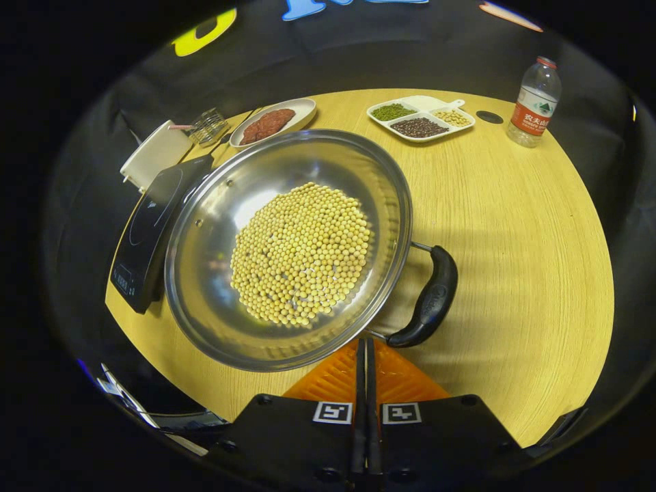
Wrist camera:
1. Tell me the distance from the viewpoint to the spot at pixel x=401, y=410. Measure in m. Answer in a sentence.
Measured from the camera, the spot at pixel x=401, y=410 is 0.056 m away.
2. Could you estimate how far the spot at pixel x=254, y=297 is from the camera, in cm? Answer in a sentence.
The camera is separated from the spot at pixel x=254, y=297 by 23.0 cm.
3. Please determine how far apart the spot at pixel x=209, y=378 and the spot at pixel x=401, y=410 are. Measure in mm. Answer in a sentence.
The direct distance between the spot at pixel x=209, y=378 and the spot at pixel x=401, y=410 works out to 289 mm.
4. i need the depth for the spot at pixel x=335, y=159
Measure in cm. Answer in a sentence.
The z-distance from the camera to the spot at pixel x=335, y=159 is 23.2 cm.
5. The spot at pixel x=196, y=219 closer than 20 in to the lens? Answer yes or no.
yes
